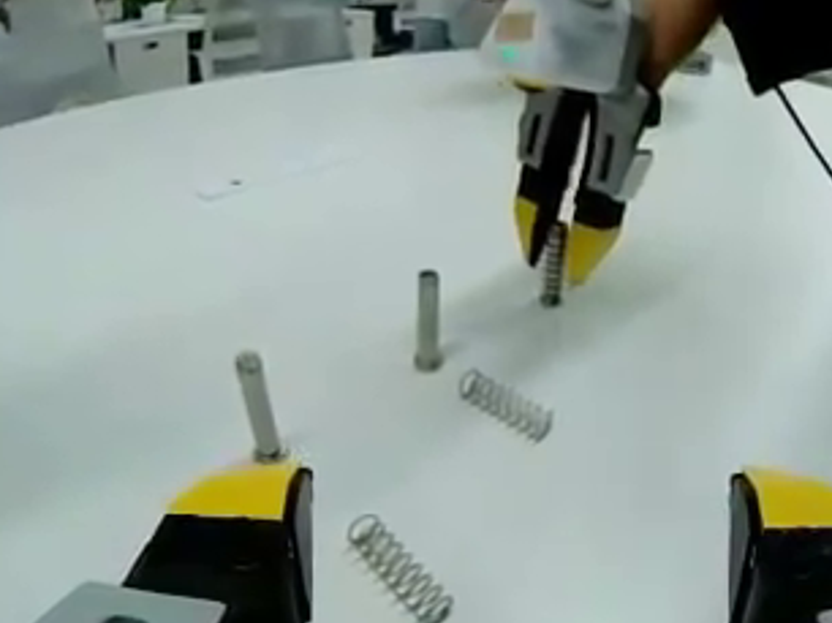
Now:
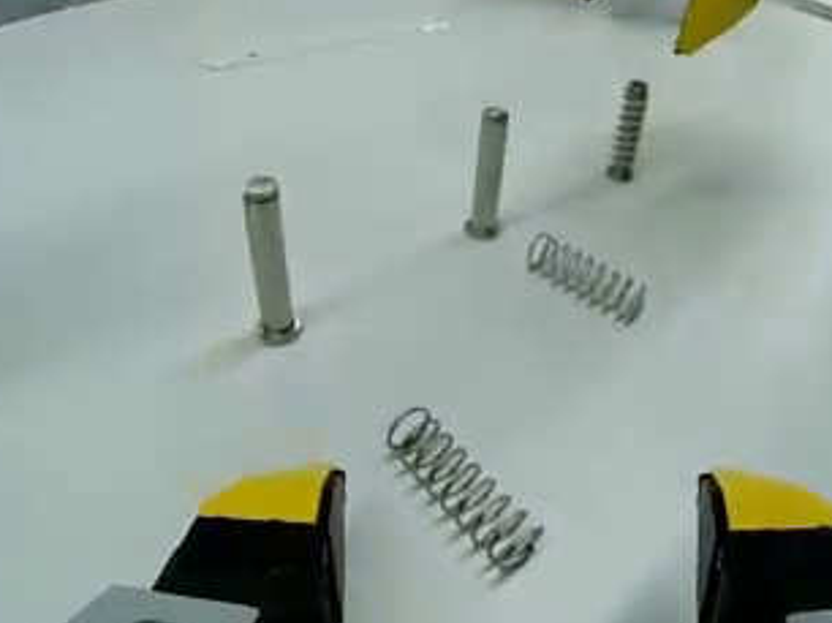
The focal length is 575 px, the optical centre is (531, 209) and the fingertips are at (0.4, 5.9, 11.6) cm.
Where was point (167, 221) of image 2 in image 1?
[163, 350]
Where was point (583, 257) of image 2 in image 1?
[504, 388]
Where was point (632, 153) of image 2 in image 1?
[559, 283]
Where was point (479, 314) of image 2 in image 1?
[423, 436]
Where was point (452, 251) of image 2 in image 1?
[403, 379]
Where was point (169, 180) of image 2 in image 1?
[161, 307]
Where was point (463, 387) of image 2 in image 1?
[406, 496]
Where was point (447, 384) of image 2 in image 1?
[394, 495]
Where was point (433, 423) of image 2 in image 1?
[381, 526]
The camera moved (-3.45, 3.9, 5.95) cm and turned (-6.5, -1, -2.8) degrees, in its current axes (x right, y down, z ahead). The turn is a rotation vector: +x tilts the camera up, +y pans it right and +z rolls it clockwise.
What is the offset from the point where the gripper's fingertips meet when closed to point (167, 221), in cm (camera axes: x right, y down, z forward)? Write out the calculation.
Same point in image 1: (163, 350)
Lens distortion: too large to triangulate
Depth by eye ≈ 23.6 cm
Right of the camera ≈ -17.4 cm
Down from the camera ≈ 0.6 cm
From the fingertips = (right, down, depth) − fingertips = (-17.4, 0.6, 23.6) − (0.4, 5.9, 11.6) = (-17.8, -5.3, 12.0) cm
If I closed now, would that point be between the fingertips? no
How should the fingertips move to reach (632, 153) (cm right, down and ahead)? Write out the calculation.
Same point in image 1: (559, 283)
Lens distortion: small
Corrected for the turn = (559, 283) rotated by (6.5, 1, 2.8) degrees = (567, 219)
Disparity in y = 219 − 153 = 66 px
Pixels from centre = 219 − 209 = 10 px
Depth = (focal length × move down − pixels from centre × move ahead) / disparity = (575 × 3.9 − 10 × 5.95) / 66 = (2242.5 − 59.5) / 66 = 2183 / 66 = 33.1 cm
Right of the camera = (x − centre x) × depth / focal length = (632 − 531) × 33.1 / 575 = 5.8 cm
Down from the camera = (y − centre y) × depth / focal length = (153 − 209) × 33.1 / 575 = -3.2 cm
From the fingertips = (right, down, depth) − fingertips = (5.8, -3.2, 33.1) − (0.4, 5.9, 11.6) = (5.4, -9.1, 21.5) cm
If I closed now, would that point be between the fingertips? no
